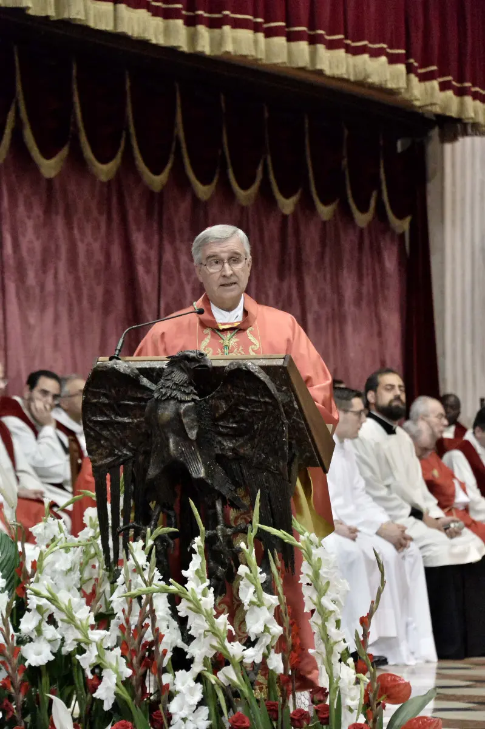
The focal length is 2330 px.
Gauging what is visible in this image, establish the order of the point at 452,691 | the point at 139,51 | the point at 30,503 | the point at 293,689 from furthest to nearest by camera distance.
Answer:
1. the point at 139,51
2. the point at 30,503
3. the point at 452,691
4. the point at 293,689

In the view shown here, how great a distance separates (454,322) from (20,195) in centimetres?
637

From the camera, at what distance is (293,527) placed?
621 cm

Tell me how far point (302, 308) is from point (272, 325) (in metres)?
14.2

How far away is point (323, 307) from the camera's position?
875 inches

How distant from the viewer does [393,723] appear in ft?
18.8

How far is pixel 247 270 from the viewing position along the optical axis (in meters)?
7.24

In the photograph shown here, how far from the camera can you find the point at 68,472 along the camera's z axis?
15641 mm

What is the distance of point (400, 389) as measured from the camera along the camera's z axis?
56.6 ft

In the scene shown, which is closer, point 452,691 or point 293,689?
point 293,689

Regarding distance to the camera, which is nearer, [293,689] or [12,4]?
[293,689]

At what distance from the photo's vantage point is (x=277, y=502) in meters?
6.02

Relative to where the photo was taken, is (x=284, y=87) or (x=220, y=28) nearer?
(x=220, y=28)

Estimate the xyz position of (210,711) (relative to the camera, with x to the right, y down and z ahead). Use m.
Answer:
(-0.08, 0.81, 5.43)

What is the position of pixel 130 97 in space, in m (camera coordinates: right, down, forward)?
(-0.89, -2.12, 18.53)

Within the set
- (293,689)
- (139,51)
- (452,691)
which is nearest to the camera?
(293,689)

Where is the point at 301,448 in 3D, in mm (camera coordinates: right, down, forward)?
(157, 222, 6187)

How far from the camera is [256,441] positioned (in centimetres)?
609

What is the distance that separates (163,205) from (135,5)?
476 centimetres

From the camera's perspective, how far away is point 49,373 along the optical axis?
16047 mm

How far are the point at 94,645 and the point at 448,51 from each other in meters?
14.5

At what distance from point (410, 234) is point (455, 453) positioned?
5.16 meters

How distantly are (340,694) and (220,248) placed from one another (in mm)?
2044
